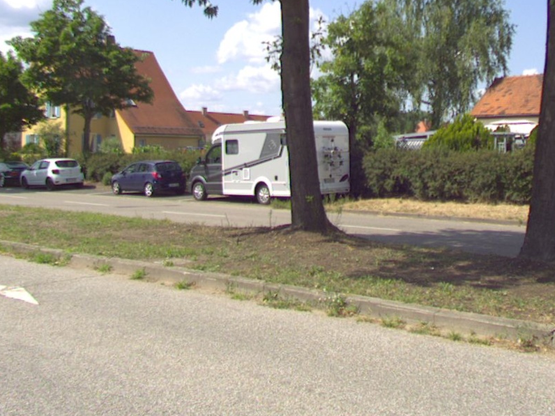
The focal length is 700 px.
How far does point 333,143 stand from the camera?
23319mm

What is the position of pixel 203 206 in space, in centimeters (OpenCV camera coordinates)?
(-254, -7, 2460)

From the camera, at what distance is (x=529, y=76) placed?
3216 centimetres

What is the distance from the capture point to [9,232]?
12513 millimetres

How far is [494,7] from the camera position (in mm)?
34525

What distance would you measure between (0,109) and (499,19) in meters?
30.5

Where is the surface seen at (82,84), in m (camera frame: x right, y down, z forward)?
(-10.22, -6.36, 37.15)

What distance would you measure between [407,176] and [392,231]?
26.0ft

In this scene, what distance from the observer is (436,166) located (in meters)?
21.4

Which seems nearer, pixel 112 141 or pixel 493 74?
pixel 493 74

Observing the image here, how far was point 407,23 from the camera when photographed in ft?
112

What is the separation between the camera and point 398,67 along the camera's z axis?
79.6ft

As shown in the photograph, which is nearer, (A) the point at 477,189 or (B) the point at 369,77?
(A) the point at 477,189

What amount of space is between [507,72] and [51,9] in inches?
982

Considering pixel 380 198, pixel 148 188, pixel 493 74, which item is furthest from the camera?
pixel 493 74

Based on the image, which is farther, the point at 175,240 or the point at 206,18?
the point at 206,18

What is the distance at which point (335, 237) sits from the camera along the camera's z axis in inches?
406

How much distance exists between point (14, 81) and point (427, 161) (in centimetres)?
3257

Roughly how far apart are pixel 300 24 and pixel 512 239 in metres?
6.18

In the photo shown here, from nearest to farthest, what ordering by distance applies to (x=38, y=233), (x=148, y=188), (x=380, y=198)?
(x=38, y=233)
(x=380, y=198)
(x=148, y=188)

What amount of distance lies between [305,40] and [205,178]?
1641cm

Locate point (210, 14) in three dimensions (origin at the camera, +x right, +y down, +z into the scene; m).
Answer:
(-1.17, -3.28, 12.02)

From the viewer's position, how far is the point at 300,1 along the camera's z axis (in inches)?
401
